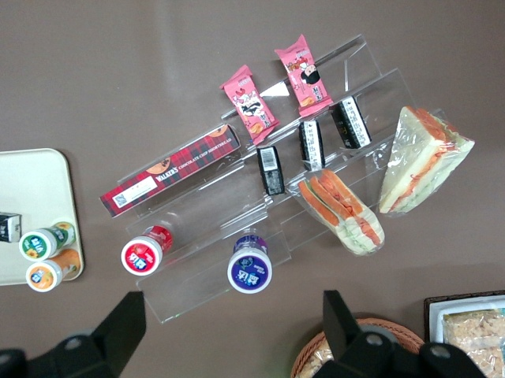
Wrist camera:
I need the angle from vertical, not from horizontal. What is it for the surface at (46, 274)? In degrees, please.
89
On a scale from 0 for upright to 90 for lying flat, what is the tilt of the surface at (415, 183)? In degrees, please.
45
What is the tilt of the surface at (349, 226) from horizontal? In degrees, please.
42
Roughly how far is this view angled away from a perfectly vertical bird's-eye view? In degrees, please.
7
